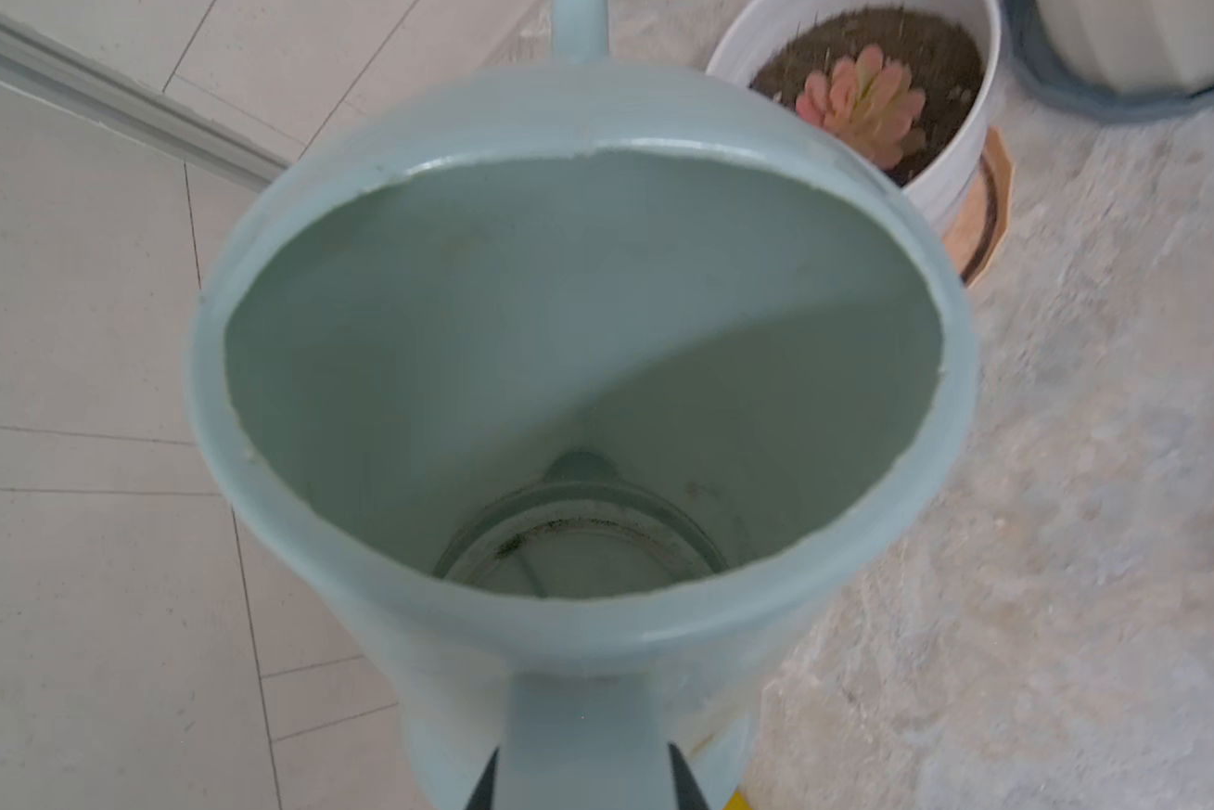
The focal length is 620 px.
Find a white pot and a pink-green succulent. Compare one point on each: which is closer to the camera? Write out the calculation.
White pot: pixel (1166, 11), depth ≈ 23.7 cm
Pink-green succulent: pixel (862, 100), depth ≈ 28.9 cm
Comparison: 23.7 < 28.9
Closer: white pot
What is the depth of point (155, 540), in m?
0.372
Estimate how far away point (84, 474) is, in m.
0.359
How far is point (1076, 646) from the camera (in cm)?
30.2
